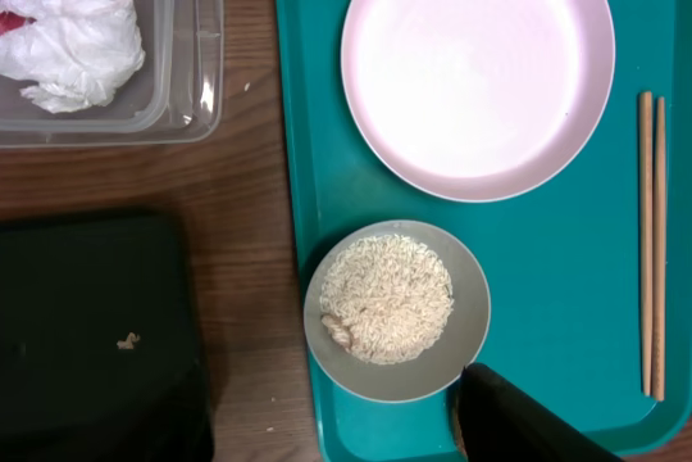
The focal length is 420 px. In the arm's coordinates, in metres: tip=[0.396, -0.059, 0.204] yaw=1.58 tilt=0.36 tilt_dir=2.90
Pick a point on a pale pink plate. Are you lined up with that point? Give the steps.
Pale pink plate: at (477, 76)
Where the gripper would land: (306, 249)
Offset right in the picture ≈ 0.119 m
Offset up in the picture ≈ 0.123 m
Picture right, in the arm's axes = (cos(yaw), sin(yaw)) = (cos(1.58), sin(1.58)) = (-0.009, 1.000)
Picture up, in the arm's axes = (-sin(yaw), cos(yaw)) = (-1.000, -0.009)
Move = offset right * picture right + offset up * picture up = 0.119 * (-0.009, 1.000) + 0.123 * (-1.000, -0.009) = (-0.124, 0.118) m
New position = tip + move = (0.396, -0.059) + (-0.124, 0.118) = (0.272, 0.059) m
Length of the move = sqrt((-0.124)^2 + 0.118^2) = 0.171 m
Lined up (within 0.02 m)? 0.171 >= 0.02, so no
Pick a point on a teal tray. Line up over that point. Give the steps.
Teal tray: at (551, 239)
Where the gripper would land: (306, 249)
Offset right in the picture ≈ 0.186 m
Offset up in the picture ≈ 0.006 m
Picture right, in the arm's axes = (cos(yaw), sin(yaw)) = (cos(1.58), sin(1.58)) = (-0.009, 1.000)
Picture up, in the arm's axes = (-sin(yaw), cos(yaw)) = (-1.000, -0.009)
Move = offset right * picture right + offset up * picture up = 0.186 * (-0.009, 1.000) + 0.006 * (-1.000, -0.009) = (-0.008, 0.186) m
New position = tip + move = (0.396, -0.059) + (-0.008, 0.186) = (0.388, 0.127) m
Length of the move = sqrt((-0.008)^2 + 0.186^2) = 0.186 m
Lined up before moving (within 0.02 m)? 0.186 >= 0.02, so no
